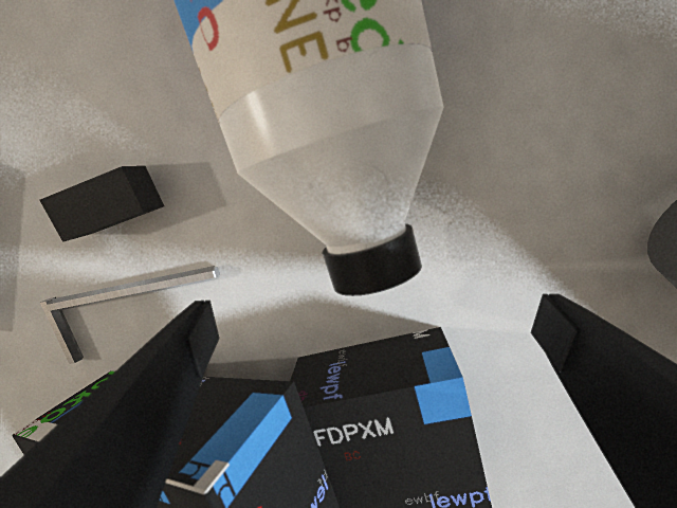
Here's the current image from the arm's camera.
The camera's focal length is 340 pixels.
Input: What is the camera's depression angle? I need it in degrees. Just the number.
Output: 74
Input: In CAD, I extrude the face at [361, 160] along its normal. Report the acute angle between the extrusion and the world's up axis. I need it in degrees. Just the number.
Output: 35
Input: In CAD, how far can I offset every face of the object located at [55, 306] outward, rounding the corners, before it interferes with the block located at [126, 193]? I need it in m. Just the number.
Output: 0.025
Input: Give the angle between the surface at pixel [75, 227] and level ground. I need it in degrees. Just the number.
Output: 0
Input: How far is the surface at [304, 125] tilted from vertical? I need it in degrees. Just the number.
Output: 83
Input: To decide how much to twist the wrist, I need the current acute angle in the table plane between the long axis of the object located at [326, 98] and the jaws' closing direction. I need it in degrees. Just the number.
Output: 74
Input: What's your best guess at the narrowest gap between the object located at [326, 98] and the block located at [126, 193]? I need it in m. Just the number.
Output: 0.051
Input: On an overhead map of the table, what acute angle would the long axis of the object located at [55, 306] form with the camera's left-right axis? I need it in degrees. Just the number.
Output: 13
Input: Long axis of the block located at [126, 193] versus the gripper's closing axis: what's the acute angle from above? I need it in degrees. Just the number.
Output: 18
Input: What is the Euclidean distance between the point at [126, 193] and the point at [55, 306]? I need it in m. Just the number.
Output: 0.073
